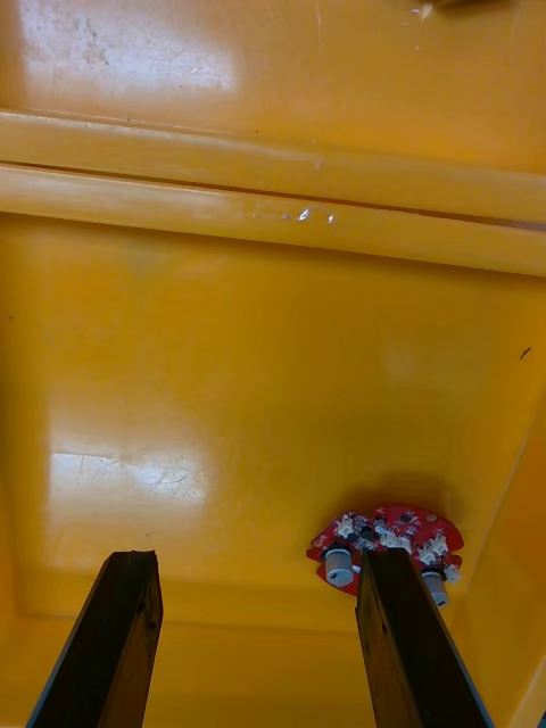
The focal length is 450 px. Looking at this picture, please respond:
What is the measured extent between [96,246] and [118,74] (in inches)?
2.92

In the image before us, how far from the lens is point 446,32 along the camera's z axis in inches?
7.26

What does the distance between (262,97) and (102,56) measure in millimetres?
69

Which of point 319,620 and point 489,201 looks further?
point 319,620

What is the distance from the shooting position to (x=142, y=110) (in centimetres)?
19.3

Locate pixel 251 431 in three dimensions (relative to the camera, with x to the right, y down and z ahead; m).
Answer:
(-0.006, 0.044, 0.251)

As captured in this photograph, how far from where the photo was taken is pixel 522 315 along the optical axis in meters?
0.230

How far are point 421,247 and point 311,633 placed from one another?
28.1cm

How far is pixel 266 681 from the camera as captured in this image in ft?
0.944

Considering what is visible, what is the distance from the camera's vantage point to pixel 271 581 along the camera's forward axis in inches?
11.52

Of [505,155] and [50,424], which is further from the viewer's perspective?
[50,424]

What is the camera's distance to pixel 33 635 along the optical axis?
0.291 metres

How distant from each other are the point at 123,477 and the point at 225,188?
0.185 meters

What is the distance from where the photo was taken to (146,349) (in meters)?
0.232

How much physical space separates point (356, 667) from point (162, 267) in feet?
0.949

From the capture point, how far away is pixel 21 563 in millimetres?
284

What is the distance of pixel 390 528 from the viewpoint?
0.261 metres

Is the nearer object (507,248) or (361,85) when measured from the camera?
(507,248)

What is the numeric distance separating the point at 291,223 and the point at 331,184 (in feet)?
0.058

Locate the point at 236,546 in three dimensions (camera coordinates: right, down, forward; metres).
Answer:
(-0.016, 0.122, 0.281)

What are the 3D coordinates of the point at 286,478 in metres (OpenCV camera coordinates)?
(0.014, 0.074, 0.263)

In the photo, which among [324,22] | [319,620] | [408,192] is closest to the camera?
[408,192]

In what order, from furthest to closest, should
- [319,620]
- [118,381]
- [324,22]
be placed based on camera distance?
[319,620] → [118,381] → [324,22]
